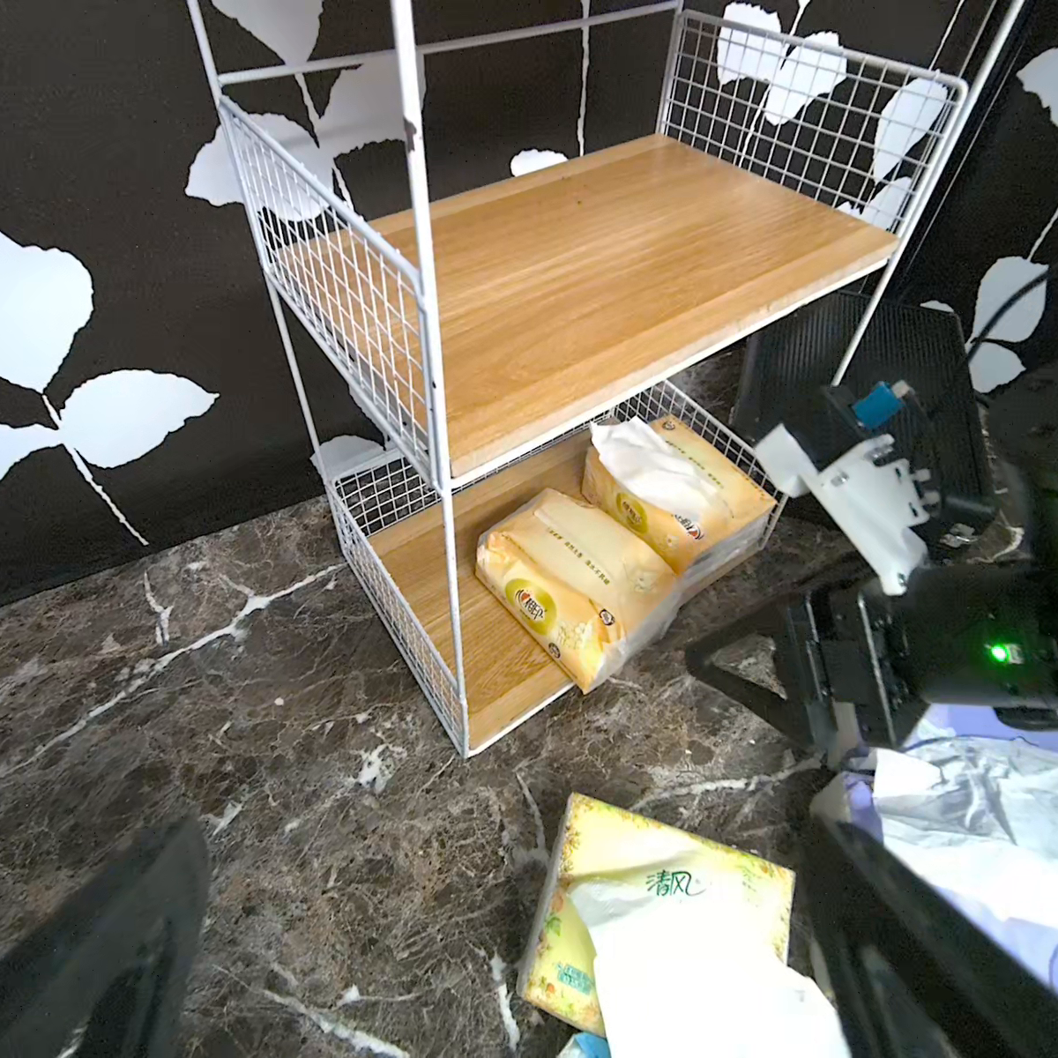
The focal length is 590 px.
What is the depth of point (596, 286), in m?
0.298
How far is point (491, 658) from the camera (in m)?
0.426
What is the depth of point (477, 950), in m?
0.331
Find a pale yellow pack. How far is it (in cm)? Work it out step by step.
Location: (586, 585)
Edge pixels: (518, 511), (639, 644)
Apparent size = √((639 - 518)² + (644 - 511)²) = 180 px
Actual size ≈ 12.6 cm
Depth = focal length · actual size / apparent size = 590 · 12.6 / 180 = 41.3 cm
